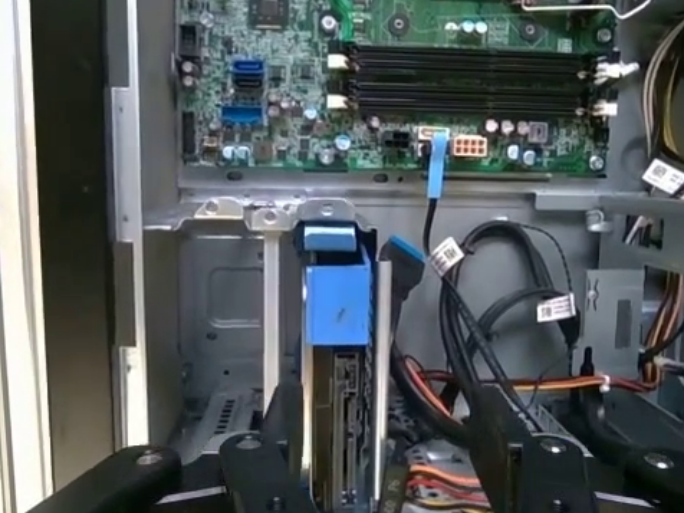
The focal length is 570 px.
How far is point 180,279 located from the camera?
33.3 cm

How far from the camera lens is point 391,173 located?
0.330 m

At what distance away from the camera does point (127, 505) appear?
9.2 cm

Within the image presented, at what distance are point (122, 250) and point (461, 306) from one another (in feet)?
0.617

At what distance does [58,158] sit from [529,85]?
0.826 ft

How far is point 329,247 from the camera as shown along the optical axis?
0.180 metres

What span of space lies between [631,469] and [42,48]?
17.4 cm

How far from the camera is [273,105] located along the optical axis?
309mm

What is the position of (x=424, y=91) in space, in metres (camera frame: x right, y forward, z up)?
(0.046, 0.310, 0.091)

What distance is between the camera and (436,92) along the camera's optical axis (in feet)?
1.018

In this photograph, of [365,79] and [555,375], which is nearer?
[365,79]

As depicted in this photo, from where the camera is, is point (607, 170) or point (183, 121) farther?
point (607, 170)

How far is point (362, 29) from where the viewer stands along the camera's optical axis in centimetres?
30.9

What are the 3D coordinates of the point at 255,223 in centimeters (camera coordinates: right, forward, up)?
(-2.7, 17.9, 1.1)

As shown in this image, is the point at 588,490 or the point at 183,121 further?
the point at 183,121

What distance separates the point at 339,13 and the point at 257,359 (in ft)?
0.673

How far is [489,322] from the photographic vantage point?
0.322 m
